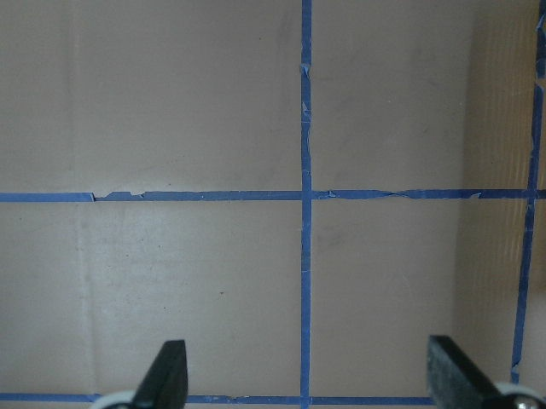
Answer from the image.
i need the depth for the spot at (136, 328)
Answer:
Roughly 17.6 inches.
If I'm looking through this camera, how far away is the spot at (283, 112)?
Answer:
Looks like 16.1 inches.
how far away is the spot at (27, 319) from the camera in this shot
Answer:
Around 17.6 inches.
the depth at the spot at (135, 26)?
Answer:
Approximately 15.8 inches.
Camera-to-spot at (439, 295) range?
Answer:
Maybe 17.0 inches.
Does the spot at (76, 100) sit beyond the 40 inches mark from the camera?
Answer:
Nope
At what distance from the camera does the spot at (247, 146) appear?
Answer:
Looks like 16.3 inches.
